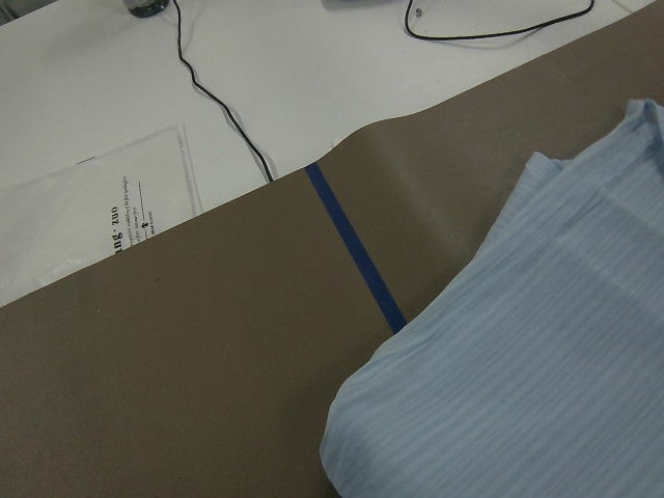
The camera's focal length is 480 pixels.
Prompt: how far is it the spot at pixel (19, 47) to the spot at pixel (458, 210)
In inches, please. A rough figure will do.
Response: 31 inches

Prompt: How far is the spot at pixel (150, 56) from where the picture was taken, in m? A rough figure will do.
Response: 0.67 metres

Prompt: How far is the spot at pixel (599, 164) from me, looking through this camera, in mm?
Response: 317 millimetres

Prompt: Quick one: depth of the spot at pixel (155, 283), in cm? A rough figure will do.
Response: 34 centimetres

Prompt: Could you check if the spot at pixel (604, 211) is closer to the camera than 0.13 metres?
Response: no

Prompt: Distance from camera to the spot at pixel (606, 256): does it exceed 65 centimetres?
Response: no

